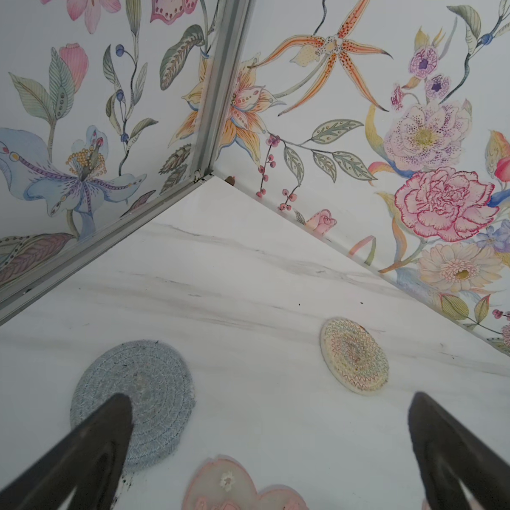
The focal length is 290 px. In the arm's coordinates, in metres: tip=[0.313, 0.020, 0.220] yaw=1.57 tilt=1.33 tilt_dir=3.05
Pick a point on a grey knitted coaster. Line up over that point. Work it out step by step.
Grey knitted coaster: pixel (149, 383)
Where the gripper would land: below the picture
Gap right in the picture ~ -0.044 m
Gap up in the picture ~ 0.094 m
Picture right, in the arm's axes = (cos(yaw), sin(yaw)) = (cos(1.57), sin(1.57)) = (0.001, 1.000)
Picture up, in the arm's axes = (-sin(yaw), cos(yaw)) = (-1.000, 0.001)
Move = gap right * picture right + gap up * picture up = -0.044 * (0.001, 1.000) + 0.094 * (-1.000, 0.001) = (-0.094, -0.044) m
New position = tip + move = (0.313, 0.020) + (-0.094, -0.044) = (0.219, -0.024) m
Length of the move = sqrt((-0.094)**2 + (-0.044)**2) = 0.104 m
Lined up before moving (within 0.02 m)? 0.104 >= 0.02, so no
